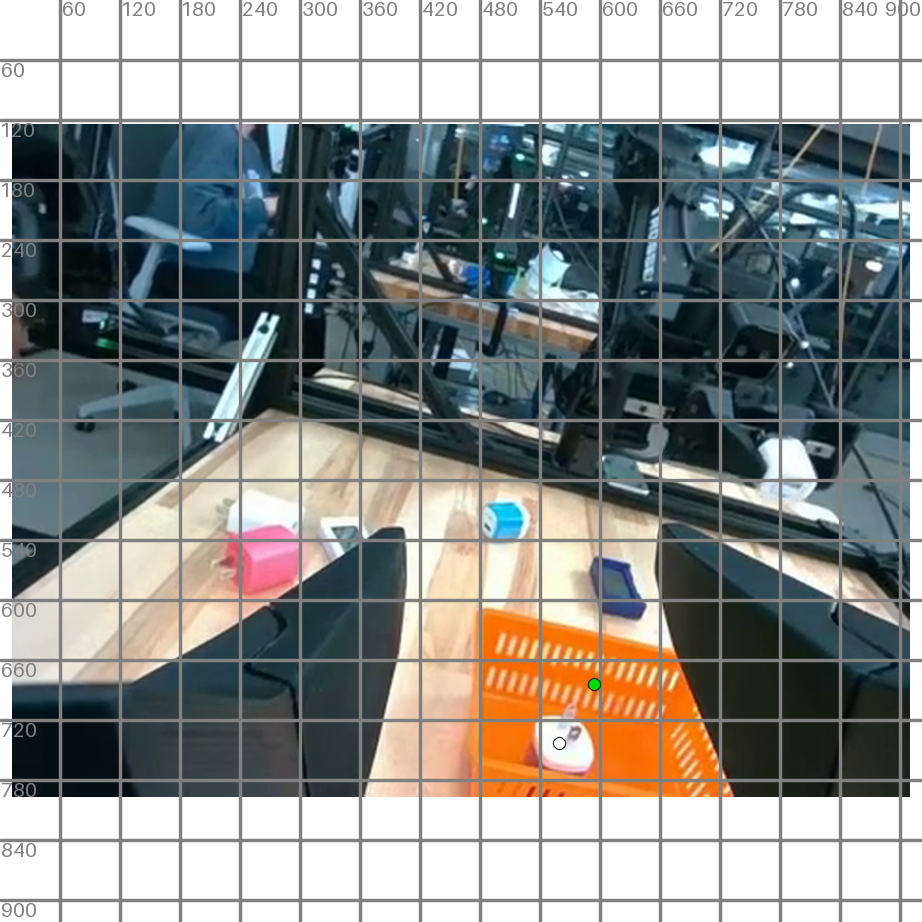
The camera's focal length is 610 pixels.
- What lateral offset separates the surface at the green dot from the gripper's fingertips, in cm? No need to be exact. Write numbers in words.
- Right: six centimetres
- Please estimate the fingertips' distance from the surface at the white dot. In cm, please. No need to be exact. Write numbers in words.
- Twenty-five centimetres
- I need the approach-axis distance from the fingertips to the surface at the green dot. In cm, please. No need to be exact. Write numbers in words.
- Twenty-one centimetres
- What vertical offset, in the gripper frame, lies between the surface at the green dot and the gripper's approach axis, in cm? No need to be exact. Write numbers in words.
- Down: twenty-one centimetres
